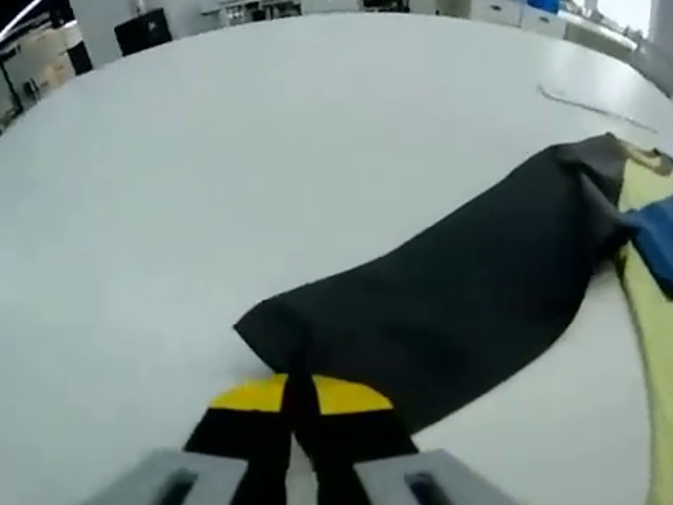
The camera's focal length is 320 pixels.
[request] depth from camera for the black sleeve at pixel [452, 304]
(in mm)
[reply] The camera is 154 mm from the black sleeve at pixel [452, 304].
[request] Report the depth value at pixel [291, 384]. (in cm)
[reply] Estimated at 10.2 cm.
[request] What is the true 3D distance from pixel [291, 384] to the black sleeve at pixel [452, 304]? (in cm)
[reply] It's about 9.2 cm.
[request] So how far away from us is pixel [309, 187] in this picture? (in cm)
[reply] 23.9 cm.
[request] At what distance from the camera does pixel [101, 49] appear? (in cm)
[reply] That's 182.0 cm.
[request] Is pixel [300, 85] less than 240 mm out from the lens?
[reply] no
